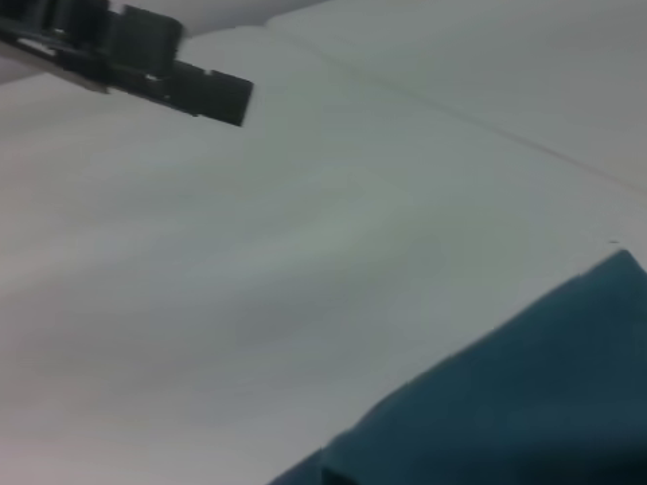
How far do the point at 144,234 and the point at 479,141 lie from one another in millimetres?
231

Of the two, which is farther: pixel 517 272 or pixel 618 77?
pixel 618 77

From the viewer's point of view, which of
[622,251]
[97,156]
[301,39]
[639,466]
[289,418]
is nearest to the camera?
[639,466]

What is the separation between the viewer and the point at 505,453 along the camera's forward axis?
301 mm

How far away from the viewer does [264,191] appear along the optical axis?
522 millimetres

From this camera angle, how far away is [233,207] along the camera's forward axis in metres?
0.506

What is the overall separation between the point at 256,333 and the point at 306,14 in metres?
0.533

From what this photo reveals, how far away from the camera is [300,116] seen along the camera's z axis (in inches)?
24.40

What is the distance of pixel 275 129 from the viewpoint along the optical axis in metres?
0.602

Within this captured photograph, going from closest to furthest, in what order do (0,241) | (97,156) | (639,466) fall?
(639,466), (0,241), (97,156)

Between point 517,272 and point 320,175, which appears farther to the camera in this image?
point 320,175

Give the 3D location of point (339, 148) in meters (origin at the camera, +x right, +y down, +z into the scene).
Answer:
(0.011, -0.065, 0.563)

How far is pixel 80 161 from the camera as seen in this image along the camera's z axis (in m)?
0.588

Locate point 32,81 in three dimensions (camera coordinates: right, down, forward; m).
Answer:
(-0.265, -0.147, 0.748)

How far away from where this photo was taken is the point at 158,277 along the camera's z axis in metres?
0.447

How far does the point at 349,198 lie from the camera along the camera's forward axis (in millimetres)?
500

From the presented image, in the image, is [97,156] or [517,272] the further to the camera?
[97,156]

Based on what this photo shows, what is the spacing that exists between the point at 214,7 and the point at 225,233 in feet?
1.444

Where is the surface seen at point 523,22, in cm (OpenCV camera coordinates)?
(18.5, -20.4, 75.2)

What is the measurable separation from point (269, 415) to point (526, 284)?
14.9 cm

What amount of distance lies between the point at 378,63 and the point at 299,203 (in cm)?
24.5

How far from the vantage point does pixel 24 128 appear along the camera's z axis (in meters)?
0.654
